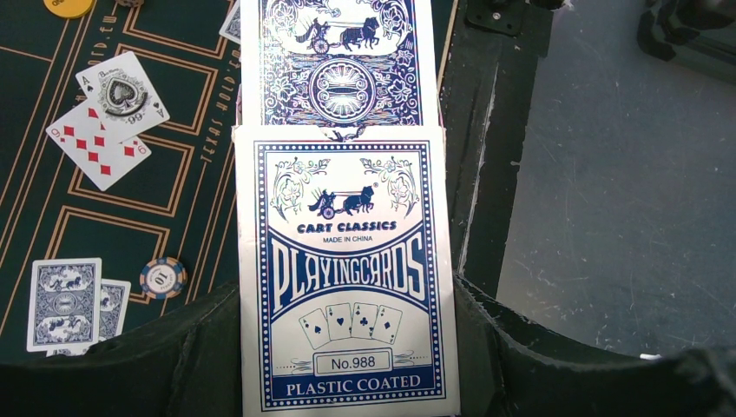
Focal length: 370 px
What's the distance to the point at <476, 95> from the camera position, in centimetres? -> 45.0 cm
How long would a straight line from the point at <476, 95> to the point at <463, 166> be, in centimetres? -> 9.0 cm
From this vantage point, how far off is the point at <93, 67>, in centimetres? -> 39.5 cm
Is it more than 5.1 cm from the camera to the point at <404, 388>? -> yes
